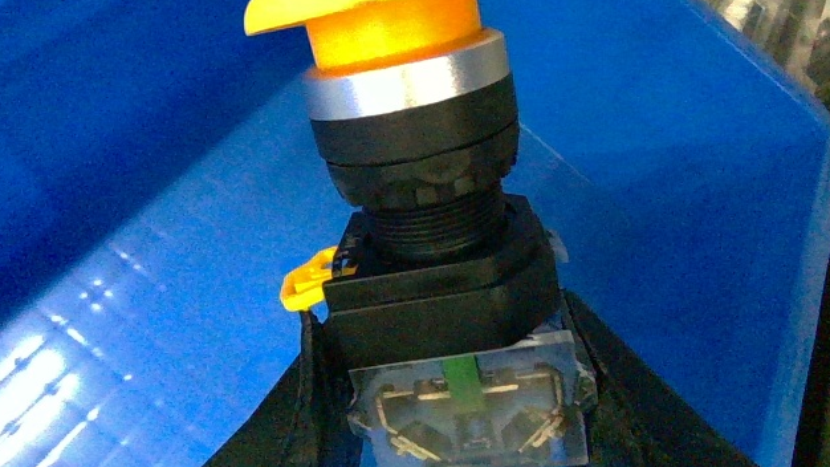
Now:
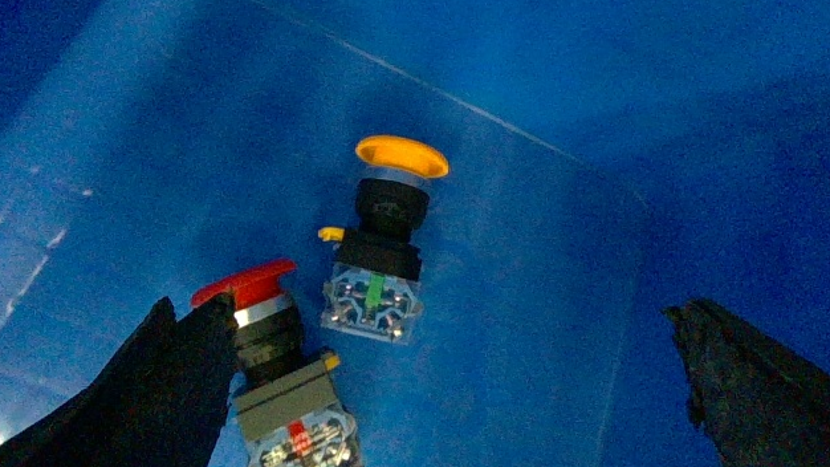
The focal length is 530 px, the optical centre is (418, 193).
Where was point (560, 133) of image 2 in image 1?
[586, 160]
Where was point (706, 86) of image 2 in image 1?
[669, 138]
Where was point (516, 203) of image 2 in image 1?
[553, 193]
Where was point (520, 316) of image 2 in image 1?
hidden
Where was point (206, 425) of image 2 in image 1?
on the gripper
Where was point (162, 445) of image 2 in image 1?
on the gripper
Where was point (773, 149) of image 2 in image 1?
[702, 182]
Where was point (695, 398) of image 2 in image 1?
on the gripper
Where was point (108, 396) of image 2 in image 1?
on the gripper
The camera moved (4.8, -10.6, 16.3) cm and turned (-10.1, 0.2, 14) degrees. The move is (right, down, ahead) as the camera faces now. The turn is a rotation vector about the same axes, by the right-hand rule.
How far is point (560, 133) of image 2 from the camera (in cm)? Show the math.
In image 1: (586, 160)
Lens distortion: small
Corrected for the turn = (586, 160) rotated by (10.1, -0.2, -14) degrees = (565, 24)
Shift in y = 24 - 133 = -109 px
Pixels from centre = 24 - 193 = -169 px
Depth = (focal length * move down - pixels from centre * move ahead) / shift = (530 * (-10.6) - (-169) * 16.3) / (-109) = (-5618 - (-2754.7)) / (-109) = -2863.3 / (-109) = 26.3 cm
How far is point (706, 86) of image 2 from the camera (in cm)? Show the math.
In image 1: (669, 138)
Lens distortion: small
Corrected for the turn = (669, 138) rotated by (10.1, -0.2, -14) degrees = (645, -21)
Shift in y = -21 - 86 = -107 px
Pixels from centre = -21 - 193 = -214 px
Depth = (focal length * move down - pixels from centre * move ahead) / shift = (530 * (-10.6) - (-214) * 16.3) / (-107) = (-5618 - (-3488.2)) / (-107) = -2129.8 / (-107) = 19.9 cm
